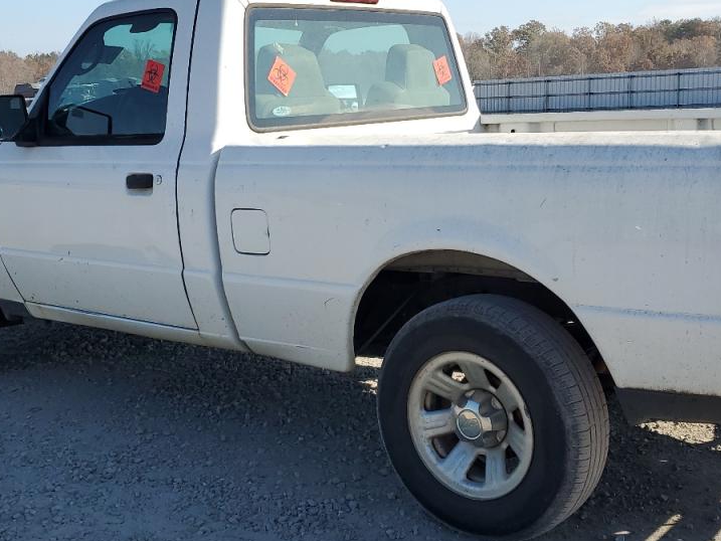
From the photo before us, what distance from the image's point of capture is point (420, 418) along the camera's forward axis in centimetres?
372

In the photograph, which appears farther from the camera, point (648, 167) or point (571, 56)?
point (571, 56)

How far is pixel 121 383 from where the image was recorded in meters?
5.75

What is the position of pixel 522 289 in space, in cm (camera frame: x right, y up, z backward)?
(61, -7, -376)

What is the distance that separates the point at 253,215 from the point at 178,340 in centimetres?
98

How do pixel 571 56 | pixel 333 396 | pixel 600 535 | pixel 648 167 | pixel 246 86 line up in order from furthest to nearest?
pixel 571 56 → pixel 333 396 → pixel 246 86 → pixel 600 535 → pixel 648 167

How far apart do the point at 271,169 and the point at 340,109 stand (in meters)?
0.89

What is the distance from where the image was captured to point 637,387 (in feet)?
10.6

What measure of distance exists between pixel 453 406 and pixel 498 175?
2.87 ft

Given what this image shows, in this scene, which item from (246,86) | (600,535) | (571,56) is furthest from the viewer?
(571,56)

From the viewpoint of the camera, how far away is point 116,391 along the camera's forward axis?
18.4 feet

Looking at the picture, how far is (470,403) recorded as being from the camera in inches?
141

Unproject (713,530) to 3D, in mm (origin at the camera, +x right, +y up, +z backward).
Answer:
(1319, -971, -3697)

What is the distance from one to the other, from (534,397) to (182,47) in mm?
2303

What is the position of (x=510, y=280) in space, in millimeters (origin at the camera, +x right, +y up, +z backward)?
(569, -36, -3772)

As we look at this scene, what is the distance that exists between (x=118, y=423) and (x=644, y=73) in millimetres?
28473

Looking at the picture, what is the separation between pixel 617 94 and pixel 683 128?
27.5 metres

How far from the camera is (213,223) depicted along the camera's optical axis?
4.27 m

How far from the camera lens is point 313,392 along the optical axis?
5.42 m

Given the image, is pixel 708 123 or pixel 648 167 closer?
pixel 648 167

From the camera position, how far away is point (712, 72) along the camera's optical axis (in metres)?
28.9

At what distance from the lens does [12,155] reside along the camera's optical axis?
17.3 ft

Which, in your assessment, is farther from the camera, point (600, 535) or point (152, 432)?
point (152, 432)
